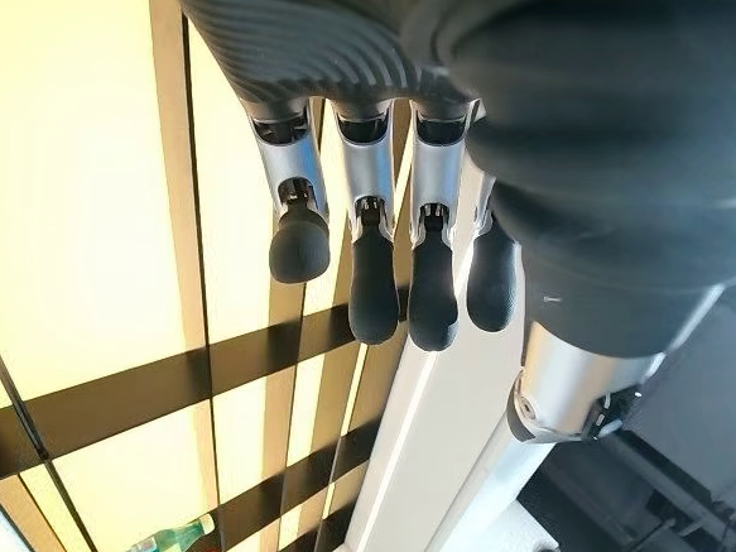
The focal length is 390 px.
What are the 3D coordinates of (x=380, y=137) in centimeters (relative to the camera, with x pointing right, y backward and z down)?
(0.4, -13.2, -4.5)

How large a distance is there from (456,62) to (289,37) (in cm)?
3.3

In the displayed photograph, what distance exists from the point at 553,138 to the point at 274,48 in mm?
56

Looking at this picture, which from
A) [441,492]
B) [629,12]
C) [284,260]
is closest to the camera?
[629,12]

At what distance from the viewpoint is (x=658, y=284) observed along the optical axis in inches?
3.21

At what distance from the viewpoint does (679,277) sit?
0.08 m

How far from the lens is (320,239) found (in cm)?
11.8

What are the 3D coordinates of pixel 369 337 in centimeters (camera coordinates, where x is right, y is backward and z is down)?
(0.1, -14.3, 2.3)

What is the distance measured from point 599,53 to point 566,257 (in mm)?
38

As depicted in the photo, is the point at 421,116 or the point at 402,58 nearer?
the point at 402,58

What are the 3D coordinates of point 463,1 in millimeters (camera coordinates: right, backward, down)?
(13, -56, -38)

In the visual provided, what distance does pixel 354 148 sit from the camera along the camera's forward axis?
13.4 centimetres

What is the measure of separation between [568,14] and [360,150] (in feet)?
0.29

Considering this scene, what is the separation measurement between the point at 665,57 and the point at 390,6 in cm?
4.1

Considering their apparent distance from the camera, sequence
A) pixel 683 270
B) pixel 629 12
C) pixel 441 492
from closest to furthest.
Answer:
pixel 629 12, pixel 683 270, pixel 441 492

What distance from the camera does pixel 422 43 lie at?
7.0 cm

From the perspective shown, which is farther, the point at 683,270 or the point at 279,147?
the point at 279,147

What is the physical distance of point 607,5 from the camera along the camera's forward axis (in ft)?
0.15

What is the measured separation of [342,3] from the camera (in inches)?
2.72

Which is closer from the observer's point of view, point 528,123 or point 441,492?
point 528,123

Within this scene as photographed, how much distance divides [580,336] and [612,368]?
3.3 centimetres

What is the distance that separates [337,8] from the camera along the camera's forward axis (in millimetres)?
70

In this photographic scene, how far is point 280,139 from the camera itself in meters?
0.11
